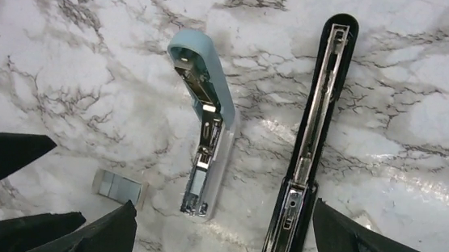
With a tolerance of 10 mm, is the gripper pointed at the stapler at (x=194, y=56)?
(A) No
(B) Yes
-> A
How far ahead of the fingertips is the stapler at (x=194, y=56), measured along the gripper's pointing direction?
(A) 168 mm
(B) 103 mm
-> B
